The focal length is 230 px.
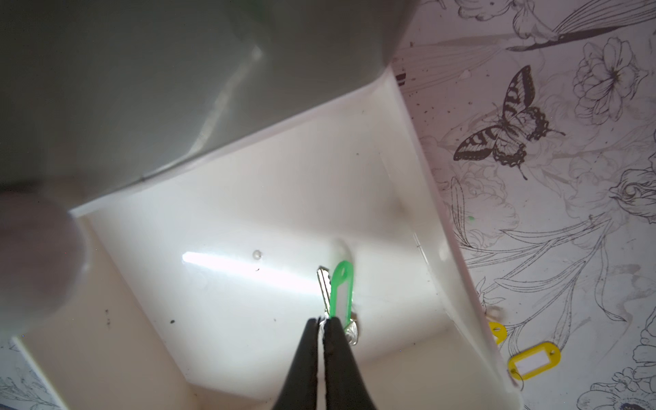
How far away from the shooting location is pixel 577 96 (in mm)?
196

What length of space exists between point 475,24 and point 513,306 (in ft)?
0.784

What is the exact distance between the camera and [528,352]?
0.221 metres

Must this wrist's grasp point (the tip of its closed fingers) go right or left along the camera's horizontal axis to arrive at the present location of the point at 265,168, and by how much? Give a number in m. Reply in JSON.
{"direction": "left", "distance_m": 0.032}

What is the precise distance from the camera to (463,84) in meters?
0.201

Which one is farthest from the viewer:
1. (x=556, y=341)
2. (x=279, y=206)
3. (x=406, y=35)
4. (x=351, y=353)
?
(x=556, y=341)

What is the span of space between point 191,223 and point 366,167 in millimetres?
110

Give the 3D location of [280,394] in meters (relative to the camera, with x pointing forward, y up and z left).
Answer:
(0.061, -0.047, 0.011)

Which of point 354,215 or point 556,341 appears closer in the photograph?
point 354,215

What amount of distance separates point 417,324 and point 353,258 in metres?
0.064

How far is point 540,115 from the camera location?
19.9cm

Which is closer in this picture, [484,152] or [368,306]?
[368,306]

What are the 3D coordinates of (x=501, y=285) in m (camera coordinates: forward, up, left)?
(0.217, -0.074, -0.169)

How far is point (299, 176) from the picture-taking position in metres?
0.132

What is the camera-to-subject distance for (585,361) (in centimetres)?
22.1

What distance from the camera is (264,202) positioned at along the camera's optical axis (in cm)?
13.3

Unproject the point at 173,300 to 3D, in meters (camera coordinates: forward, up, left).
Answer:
(0.146, -0.059, 0.094)

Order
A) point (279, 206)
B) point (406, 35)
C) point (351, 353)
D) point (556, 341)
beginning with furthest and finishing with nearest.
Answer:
point (556, 341)
point (406, 35)
point (279, 206)
point (351, 353)

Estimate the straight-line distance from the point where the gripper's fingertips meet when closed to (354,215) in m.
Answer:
0.066

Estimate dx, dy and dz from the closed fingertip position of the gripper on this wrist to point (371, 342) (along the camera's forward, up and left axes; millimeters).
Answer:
(57, -36, -32)

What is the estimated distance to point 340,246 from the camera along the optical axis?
0.143 m

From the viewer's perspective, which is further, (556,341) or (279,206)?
(556,341)

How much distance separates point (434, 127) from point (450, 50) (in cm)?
6.1

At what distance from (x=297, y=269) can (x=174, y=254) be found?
2.98 inches

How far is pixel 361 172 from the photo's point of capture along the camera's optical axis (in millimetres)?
138

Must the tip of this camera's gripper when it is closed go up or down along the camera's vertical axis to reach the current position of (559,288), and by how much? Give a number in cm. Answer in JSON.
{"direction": "down", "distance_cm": 2.5}

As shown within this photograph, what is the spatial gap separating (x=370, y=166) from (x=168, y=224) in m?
0.125
